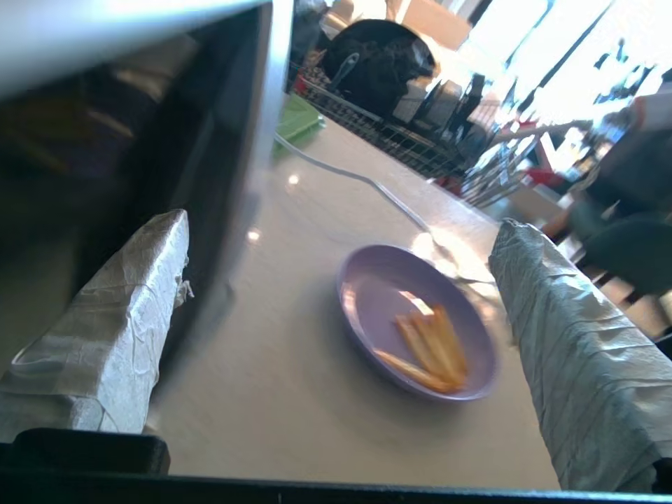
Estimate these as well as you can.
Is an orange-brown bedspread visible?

no

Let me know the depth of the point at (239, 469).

roughly 30.0 cm

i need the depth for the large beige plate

I'd need a view that shows the large beige plate, and this one doesn't.

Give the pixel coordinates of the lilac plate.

(414, 322)

